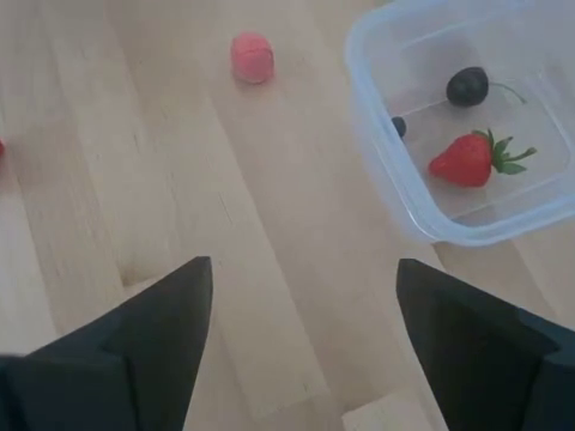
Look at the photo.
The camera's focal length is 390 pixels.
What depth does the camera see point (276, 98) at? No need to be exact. 27 centimetres
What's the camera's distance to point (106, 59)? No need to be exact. 28 centimetres
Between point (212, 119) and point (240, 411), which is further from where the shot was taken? Point (212, 119)
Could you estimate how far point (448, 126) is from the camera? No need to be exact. 27 centimetres
